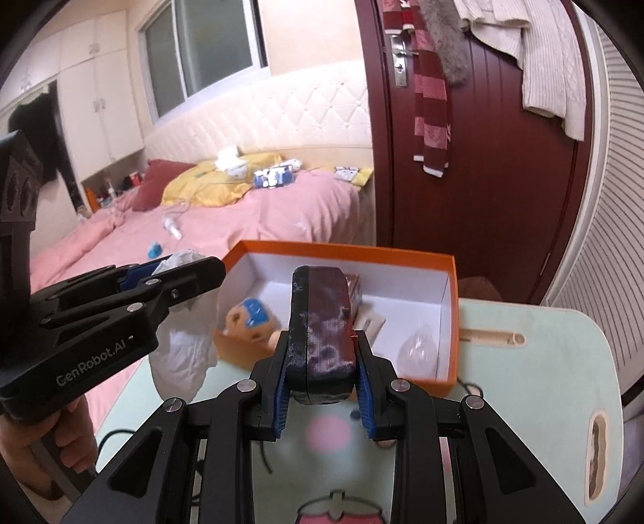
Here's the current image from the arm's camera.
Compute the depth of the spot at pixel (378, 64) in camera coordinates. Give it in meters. 0.574 meters
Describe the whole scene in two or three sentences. A bedroom is seen from a gripper's camera, with a pale table in front holding an open orange and white box with a few small items inside. Behind it is a bed with pink bedding, a yellow pillow and a padded white headboard. To the right is a dark red door with a scarf and other clothes hanging on it, and another black gripper is visible on the left with a hand near it.
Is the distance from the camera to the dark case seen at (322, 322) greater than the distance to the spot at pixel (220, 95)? no
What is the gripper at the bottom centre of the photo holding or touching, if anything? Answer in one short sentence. It is holding a dark, shiny case-like object between its jaws.
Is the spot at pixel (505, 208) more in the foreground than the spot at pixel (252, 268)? no
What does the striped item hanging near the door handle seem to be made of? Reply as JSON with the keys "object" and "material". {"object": "striped scarf", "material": "knitted fabric"}
